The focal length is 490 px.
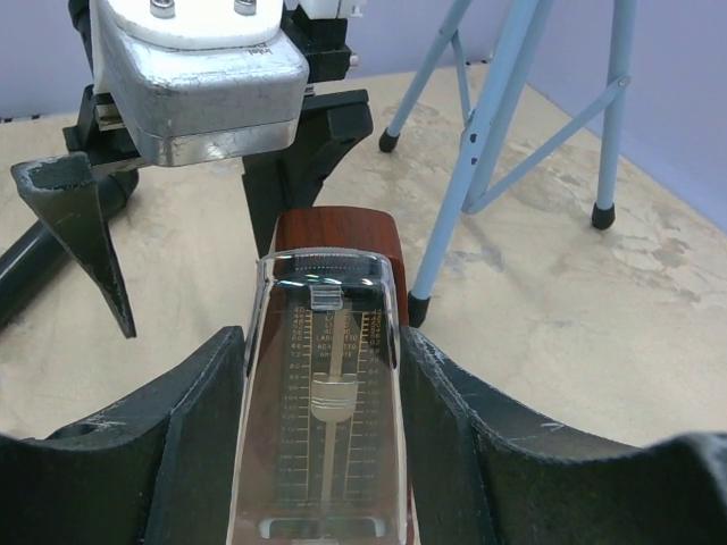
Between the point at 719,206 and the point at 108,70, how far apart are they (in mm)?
598

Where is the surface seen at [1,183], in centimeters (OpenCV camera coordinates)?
(-34.8, -8.6, 44.6)

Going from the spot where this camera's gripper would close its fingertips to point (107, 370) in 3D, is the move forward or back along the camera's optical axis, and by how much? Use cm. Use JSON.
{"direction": "forward", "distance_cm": 17.9}

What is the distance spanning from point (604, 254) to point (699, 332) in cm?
9.7

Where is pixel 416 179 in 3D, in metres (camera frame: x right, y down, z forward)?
(0.053, -0.095, 0.517)

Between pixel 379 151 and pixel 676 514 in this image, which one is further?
pixel 379 151

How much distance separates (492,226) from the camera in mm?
478

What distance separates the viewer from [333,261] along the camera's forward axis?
133 millimetres

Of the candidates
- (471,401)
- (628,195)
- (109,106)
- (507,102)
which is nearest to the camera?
(471,401)

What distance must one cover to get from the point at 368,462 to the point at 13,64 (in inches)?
25.41

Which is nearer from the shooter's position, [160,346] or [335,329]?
[335,329]

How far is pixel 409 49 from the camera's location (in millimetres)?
731

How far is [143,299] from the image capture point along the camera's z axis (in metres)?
0.372

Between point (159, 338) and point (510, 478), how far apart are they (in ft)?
1.106

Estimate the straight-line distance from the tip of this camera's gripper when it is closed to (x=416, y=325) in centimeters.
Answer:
23.5

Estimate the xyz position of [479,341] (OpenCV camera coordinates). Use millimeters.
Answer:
(87, 52, 381)

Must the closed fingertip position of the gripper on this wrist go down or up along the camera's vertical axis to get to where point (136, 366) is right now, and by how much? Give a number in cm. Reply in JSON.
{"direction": "down", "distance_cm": 3.7}

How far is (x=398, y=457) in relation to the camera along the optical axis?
0.454 ft

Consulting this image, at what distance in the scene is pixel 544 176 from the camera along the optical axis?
21.57 inches

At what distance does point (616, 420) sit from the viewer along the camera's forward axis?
34.8cm

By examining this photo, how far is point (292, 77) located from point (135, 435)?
0.086 m

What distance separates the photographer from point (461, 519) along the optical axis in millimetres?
77

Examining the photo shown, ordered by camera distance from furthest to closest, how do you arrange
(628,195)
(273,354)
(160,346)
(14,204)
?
1. (628,195)
2. (14,204)
3. (160,346)
4. (273,354)

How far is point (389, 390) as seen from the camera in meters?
0.138

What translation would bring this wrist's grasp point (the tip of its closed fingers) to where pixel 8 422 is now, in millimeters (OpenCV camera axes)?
(-211, 67, 144)

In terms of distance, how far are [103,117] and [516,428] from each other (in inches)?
6.12

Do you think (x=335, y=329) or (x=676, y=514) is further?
(x=335, y=329)
